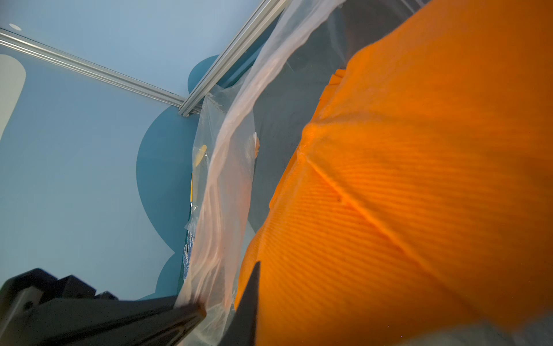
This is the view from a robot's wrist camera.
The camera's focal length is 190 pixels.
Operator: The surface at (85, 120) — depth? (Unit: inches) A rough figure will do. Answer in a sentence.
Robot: The range from the camera to the surface at (85, 120) is 24 inches.
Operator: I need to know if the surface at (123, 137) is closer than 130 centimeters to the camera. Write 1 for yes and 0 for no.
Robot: 1
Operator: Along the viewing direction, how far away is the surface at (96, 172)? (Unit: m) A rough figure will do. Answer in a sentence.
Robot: The distance from the camera to the surface at (96, 172) is 0.61 meters.
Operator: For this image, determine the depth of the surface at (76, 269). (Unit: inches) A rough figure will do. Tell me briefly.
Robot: The surface at (76, 269) is at a depth of 22 inches.
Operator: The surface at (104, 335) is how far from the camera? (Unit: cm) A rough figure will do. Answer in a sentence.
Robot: The range from the camera to the surface at (104, 335) is 10 centimeters.
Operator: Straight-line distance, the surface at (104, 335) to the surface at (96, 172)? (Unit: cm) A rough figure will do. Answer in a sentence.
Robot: Taking depth into account, the surface at (104, 335) and the surface at (96, 172) are 71 centimeters apart.
